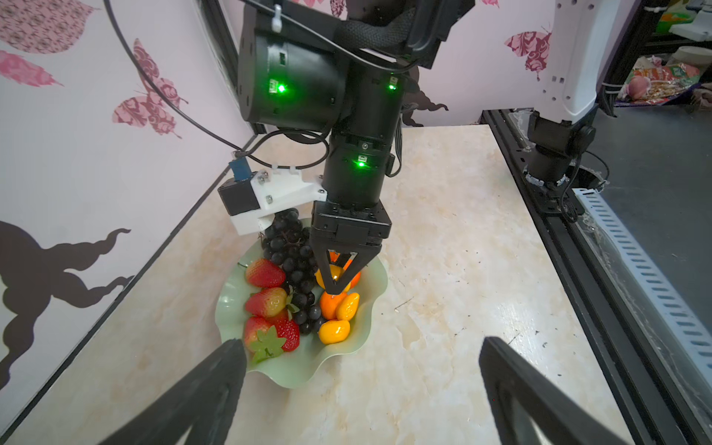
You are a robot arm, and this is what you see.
The camera is separated from the surface at (483, 415) by 26.8cm.
The scene depth at the pale green fruit bowl located at (296, 379) is 26.8cm.
The surface at (65, 380) sits 34.6cm from the camera.
The additional distance from the camera to the surface at (104, 246), beyond the surface at (250, 358), is 16.4cm.
Checking the surface at (602, 251) against the surface at (219, 427), the one with less depth is the surface at (219, 427).
